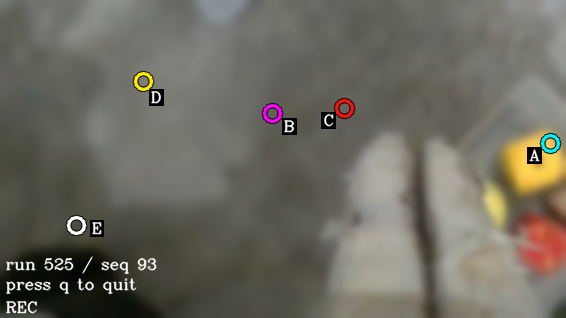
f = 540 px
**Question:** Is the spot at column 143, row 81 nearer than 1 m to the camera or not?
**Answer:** yes

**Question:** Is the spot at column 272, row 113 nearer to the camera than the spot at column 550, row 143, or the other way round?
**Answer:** the spot at column 550, row 143

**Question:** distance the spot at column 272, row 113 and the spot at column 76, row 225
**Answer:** 0.252 m

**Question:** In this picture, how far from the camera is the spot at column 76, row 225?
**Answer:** 0.624 m

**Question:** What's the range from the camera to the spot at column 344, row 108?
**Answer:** 0.561 m

